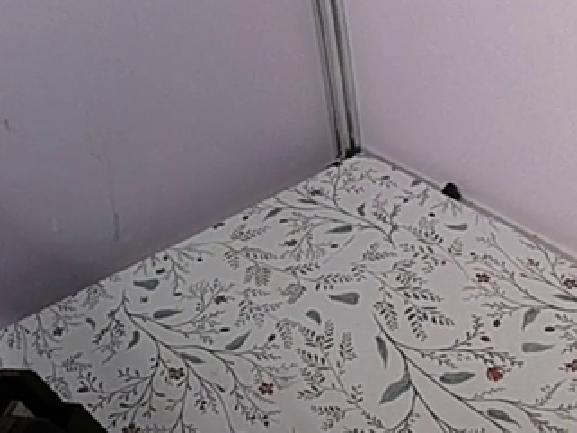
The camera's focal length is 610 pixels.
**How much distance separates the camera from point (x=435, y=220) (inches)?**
Roughly 27.6 inches from the viewpoint.

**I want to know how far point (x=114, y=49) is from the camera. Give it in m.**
It's about 0.660 metres away.

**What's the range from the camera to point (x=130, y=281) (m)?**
Close to 0.686 metres.

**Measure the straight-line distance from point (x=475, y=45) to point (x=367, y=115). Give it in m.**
Looks like 0.242 metres.

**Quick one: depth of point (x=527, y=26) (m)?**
Roughly 0.564 metres from the viewpoint.

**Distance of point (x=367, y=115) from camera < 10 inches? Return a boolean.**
false

